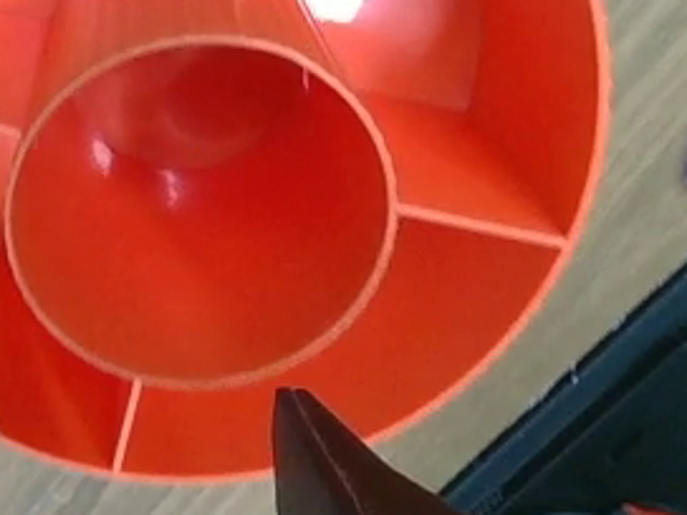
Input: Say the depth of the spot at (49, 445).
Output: About 8.0 inches
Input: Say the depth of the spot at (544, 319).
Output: About 12.7 inches
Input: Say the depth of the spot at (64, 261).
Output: About 6.9 inches
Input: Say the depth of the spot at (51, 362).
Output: About 8.9 inches
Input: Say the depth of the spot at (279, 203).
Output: About 8.6 inches
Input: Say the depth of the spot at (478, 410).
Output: About 13.2 inches
